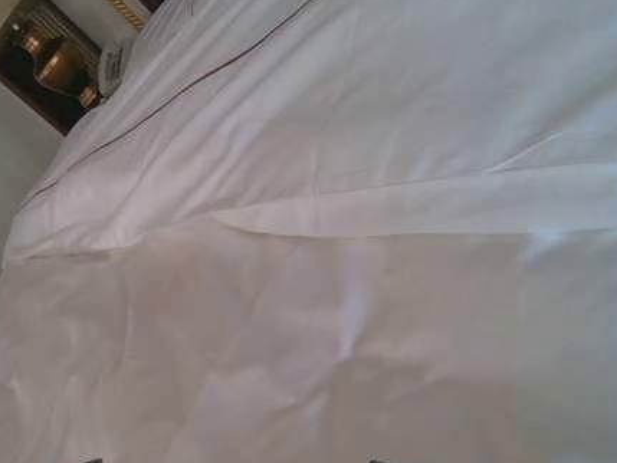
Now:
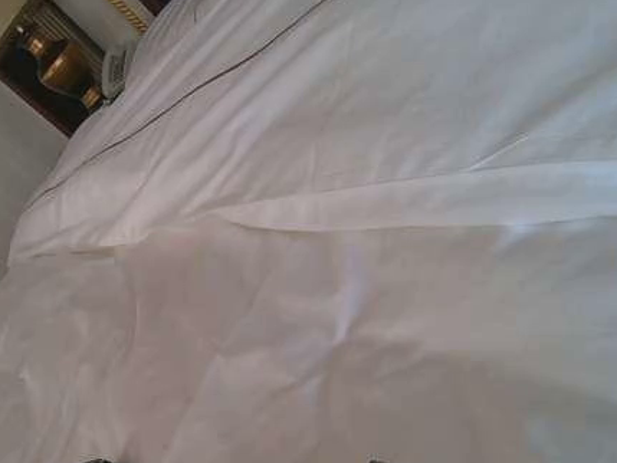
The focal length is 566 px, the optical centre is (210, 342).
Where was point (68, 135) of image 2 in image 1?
[64, 135]
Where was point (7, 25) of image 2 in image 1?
[3, 22]
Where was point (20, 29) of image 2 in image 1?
[16, 27]
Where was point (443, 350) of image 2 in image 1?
[461, 372]
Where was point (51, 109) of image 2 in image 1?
[48, 109]
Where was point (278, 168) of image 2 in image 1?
[277, 169]
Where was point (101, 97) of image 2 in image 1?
[98, 95]
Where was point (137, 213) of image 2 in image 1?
[130, 215]
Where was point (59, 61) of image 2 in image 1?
[55, 59]
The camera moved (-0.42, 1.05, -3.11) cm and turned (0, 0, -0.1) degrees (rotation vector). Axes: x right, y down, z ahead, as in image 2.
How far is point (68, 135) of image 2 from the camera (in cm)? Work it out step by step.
In image 1: (64, 135)
Lens distortion: small
Without the rotation = (64, 135) rotated by (0, 0, 0.1) degrees = (64, 135)
Disparity in x = 64 - 68 = -4 px, too small to triangulate
Estimated depth ≈ 345.0 cm
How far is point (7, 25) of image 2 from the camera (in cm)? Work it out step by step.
In image 1: (3, 22)
Lens distortion: small
Without the rotation = (3, 22) rotated by (0, 0, 0.1) degrees = (4, 22)
Disparity in x = 4 - 7 = -3 px, too small to triangulate
Estimated depth ≈ 206.0 cm
